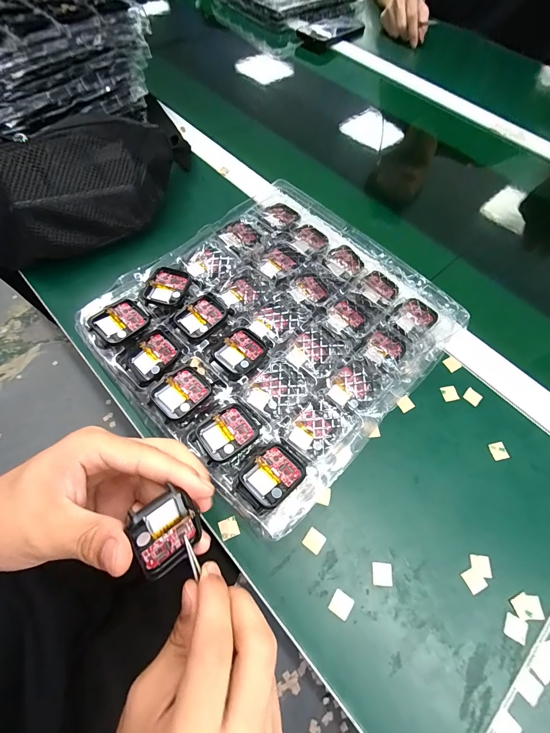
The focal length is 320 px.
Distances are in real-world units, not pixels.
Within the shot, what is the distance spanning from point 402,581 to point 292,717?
0.810 metres

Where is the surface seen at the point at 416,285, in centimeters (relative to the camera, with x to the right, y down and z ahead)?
(14.8, -8.4, 33.2)

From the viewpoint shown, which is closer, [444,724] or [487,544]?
[444,724]

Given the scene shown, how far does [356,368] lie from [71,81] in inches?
20.49

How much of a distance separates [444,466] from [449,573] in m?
0.086

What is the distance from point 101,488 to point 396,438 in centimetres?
25.3

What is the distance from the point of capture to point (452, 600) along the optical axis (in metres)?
0.254

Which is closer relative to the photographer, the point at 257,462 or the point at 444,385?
the point at 257,462

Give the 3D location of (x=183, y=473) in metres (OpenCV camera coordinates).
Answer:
(-0.053, 0.062, 0.183)

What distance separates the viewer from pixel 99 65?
0.423 metres

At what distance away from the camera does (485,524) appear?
27.7 cm

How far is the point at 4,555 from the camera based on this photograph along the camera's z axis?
167 millimetres

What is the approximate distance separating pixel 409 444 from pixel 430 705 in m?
0.185

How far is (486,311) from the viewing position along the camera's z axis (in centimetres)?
38.8

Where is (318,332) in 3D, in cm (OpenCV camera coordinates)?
(4.0, -3.2, 29.8)

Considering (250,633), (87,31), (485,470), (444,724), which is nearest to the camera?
(250,633)

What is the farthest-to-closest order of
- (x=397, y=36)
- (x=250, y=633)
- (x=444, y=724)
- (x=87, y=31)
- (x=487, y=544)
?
(x=397, y=36) → (x=87, y=31) → (x=487, y=544) → (x=444, y=724) → (x=250, y=633)

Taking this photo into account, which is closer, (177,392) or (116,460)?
(116,460)

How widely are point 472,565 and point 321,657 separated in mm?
142

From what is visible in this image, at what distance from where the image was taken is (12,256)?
36.4 centimetres

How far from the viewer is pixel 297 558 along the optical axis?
0.263 meters

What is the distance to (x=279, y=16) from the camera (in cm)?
68.7

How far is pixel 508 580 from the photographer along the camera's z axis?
0.851ft
